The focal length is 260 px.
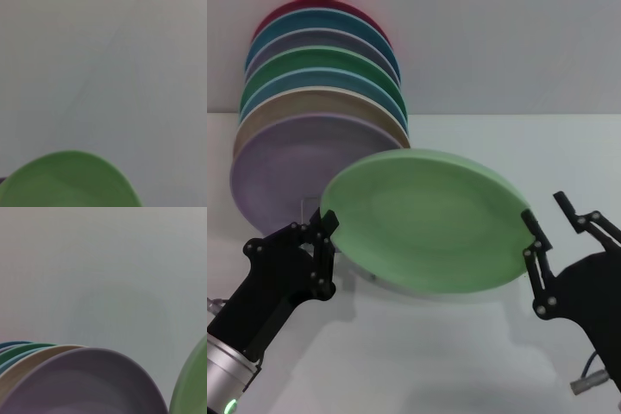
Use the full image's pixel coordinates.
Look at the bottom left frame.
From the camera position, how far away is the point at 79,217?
16.78 inches

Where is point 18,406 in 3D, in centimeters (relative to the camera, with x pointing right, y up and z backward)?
(-6.1, -6.8, -18.8)

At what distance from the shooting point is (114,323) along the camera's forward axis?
1.406ft

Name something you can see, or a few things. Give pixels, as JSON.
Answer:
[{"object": "lilac plate", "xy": [83, 383]}]

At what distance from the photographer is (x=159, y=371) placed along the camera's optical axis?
442 millimetres

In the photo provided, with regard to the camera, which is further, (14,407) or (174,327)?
(174,327)

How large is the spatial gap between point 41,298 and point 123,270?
14.8 centimetres

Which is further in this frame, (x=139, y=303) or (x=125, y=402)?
(x=139, y=303)

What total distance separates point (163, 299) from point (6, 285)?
0.847ft

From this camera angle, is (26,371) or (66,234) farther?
(66,234)

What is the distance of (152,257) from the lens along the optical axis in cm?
46.5

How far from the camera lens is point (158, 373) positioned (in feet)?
1.447

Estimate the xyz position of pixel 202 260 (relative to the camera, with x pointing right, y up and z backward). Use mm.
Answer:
(185, 94, -495)

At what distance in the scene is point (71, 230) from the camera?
42.0 cm

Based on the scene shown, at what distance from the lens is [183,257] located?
19.03 inches

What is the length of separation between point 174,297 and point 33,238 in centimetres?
25.7

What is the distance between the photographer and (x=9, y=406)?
0.599ft

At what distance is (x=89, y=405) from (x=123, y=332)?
0.211 metres
